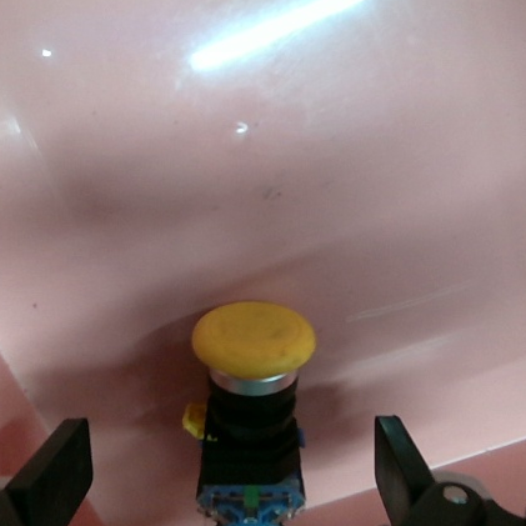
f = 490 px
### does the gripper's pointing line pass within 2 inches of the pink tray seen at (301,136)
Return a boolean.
False

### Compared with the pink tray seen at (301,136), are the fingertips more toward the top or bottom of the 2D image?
Bottom.

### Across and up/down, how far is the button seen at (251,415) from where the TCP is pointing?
Right 0.3 inches, up 0.3 inches.

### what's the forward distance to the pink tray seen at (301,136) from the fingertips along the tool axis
0.2 inches.

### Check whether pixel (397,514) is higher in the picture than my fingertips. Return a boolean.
False.

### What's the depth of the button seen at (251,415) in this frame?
6.1 inches.

